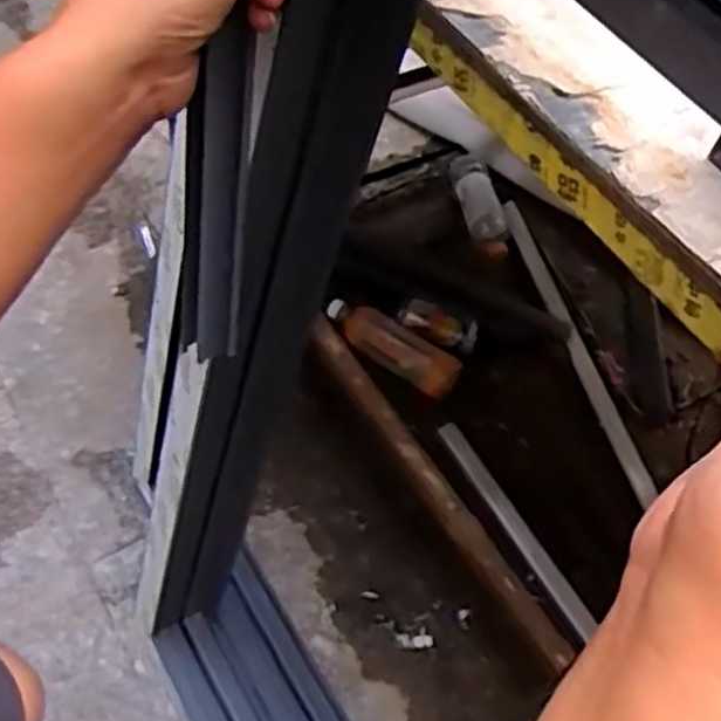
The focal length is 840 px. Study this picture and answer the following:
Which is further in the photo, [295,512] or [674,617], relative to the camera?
[295,512]

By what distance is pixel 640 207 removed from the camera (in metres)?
0.433

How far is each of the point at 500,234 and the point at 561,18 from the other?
0.813 meters

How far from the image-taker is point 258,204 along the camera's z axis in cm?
52.6

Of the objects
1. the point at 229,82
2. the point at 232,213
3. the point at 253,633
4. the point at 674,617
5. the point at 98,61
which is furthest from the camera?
the point at 253,633

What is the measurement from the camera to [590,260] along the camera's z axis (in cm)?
134.8

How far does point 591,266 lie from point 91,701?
3.114 feet

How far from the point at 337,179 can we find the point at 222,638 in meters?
0.627

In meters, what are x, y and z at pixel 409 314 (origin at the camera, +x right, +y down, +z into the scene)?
(0.071, -0.067, 1.202)

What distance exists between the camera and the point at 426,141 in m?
1.491

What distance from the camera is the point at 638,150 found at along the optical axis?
460 mm

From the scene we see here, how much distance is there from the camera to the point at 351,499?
1.096 meters

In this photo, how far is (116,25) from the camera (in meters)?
0.353

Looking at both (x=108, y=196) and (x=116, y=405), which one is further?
(x=108, y=196)

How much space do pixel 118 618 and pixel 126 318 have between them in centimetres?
45.0

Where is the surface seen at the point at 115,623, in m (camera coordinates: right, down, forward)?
(-0.286, 0.307, 0.997)

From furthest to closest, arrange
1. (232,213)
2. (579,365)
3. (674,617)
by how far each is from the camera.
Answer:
(579,365) > (232,213) > (674,617)

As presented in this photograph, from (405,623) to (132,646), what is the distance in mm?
320

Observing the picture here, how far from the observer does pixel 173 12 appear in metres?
0.358

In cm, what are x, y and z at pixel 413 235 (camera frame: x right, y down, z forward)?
(8.7, -20.3, 135.0)

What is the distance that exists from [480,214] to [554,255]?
0.141 meters

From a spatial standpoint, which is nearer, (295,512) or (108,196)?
(295,512)

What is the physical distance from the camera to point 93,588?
1.017 metres
